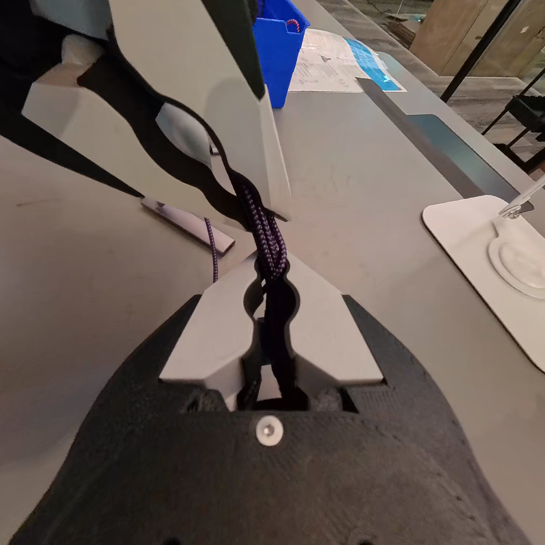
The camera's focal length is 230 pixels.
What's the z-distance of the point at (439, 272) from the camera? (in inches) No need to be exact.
Close to 10 in.

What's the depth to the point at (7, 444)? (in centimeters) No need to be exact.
That's 14 cm.

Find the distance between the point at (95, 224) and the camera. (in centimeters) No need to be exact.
Looks like 22 cm.

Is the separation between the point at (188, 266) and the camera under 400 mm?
yes

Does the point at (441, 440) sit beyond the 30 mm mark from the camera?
yes

